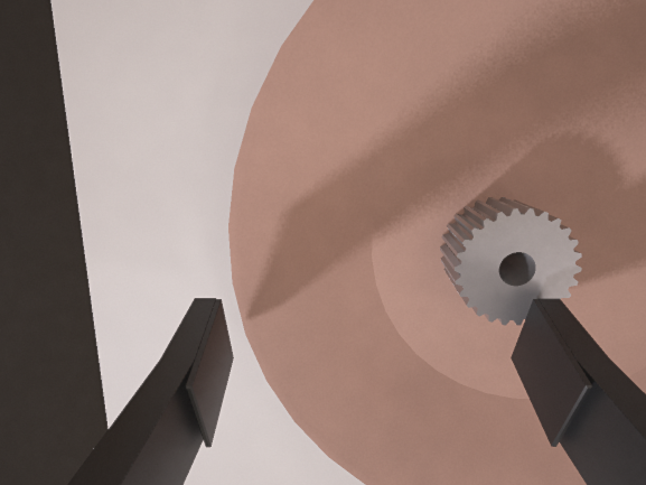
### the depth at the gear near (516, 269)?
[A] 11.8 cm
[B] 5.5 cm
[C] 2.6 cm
[A]

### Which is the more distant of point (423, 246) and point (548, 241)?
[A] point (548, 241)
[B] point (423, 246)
[B]

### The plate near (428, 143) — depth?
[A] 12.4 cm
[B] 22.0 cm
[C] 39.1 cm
[A]

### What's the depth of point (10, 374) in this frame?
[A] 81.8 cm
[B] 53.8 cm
[B]

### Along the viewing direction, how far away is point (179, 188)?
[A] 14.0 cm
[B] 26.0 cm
[A]

